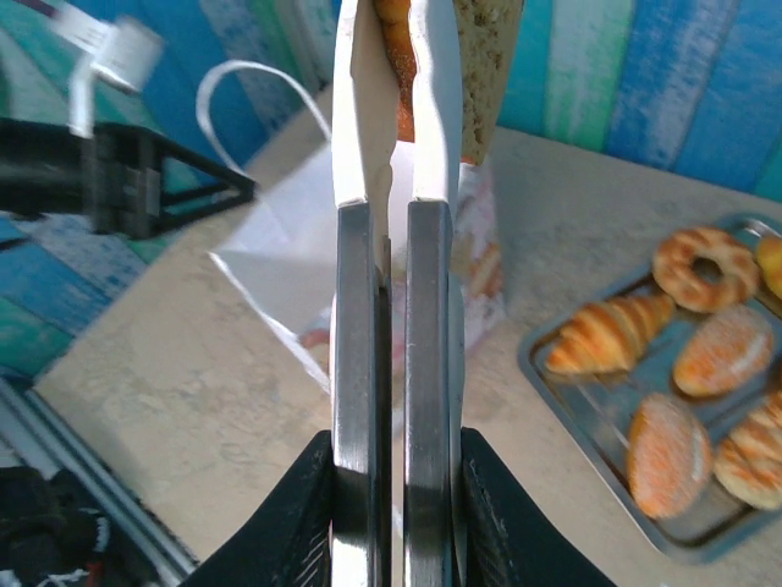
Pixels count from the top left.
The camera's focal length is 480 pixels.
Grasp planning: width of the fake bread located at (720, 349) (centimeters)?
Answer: 6.7cm
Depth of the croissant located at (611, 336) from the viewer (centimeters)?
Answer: 48.6cm
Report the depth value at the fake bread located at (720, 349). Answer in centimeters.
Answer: 45.2cm
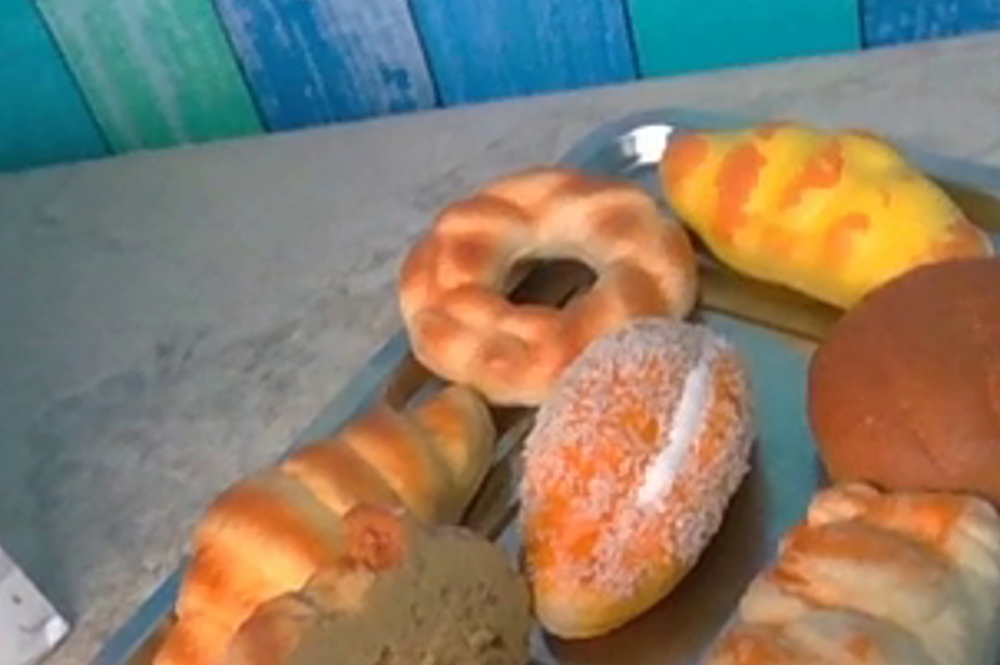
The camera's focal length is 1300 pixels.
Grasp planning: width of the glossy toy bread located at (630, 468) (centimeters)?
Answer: 5.9cm
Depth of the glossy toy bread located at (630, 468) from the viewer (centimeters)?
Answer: 36.6cm
